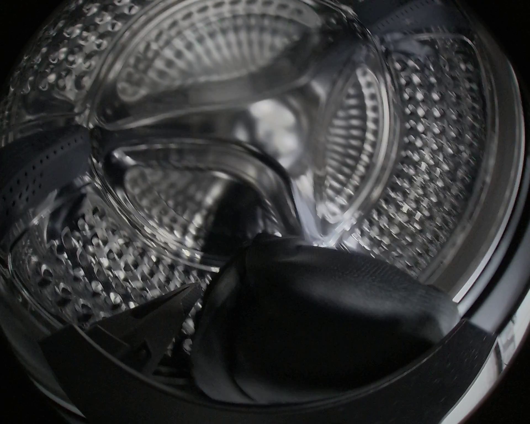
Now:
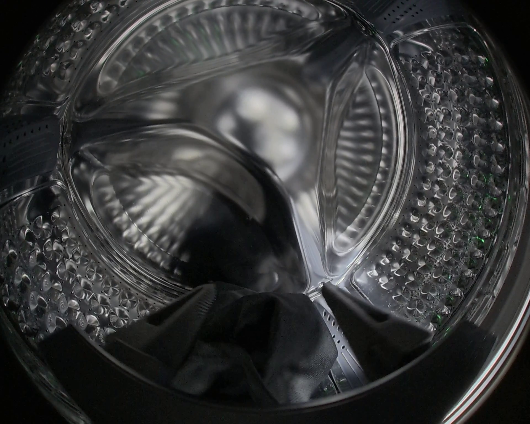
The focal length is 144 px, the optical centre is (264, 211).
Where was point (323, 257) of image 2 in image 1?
[316, 224]
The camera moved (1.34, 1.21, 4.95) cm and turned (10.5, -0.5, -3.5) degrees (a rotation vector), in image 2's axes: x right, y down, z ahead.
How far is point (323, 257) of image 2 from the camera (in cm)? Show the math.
In image 1: (316, 224)
Lens distortion: small
With the camera's turn undone = (316, 224) rotated by (-10.5, 0.5, 3.5) degrees = (318, 255)
Parallax in x = 318 − 323 = -5 px, too small to triangulate
Depth by eye ≈ 18.8 cm
